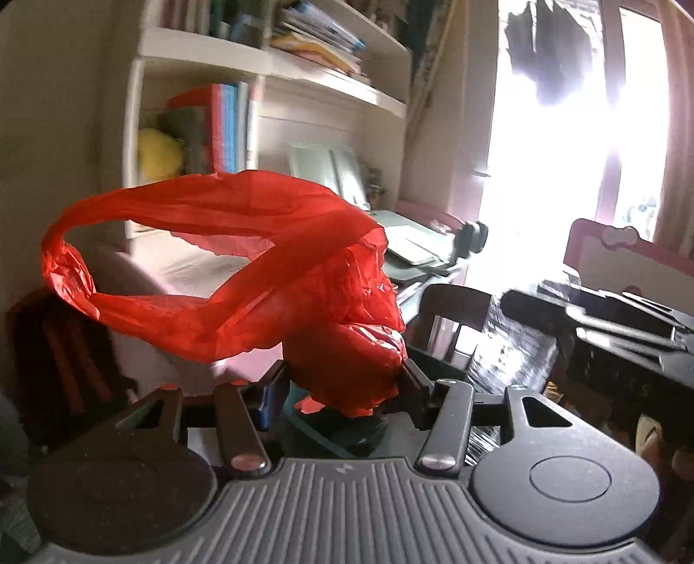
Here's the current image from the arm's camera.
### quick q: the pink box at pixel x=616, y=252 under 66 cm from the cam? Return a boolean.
False

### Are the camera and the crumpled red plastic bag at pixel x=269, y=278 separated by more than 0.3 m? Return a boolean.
False

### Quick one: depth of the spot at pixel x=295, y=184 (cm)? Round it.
I'd estimate 12 cm.

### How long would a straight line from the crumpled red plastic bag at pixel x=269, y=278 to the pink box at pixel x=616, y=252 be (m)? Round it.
~1.32 m

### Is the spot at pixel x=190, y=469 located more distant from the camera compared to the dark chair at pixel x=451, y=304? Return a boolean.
False

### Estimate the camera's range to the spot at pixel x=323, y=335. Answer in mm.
The spot at pixel x=323, y=335 sits about 134 mm away.

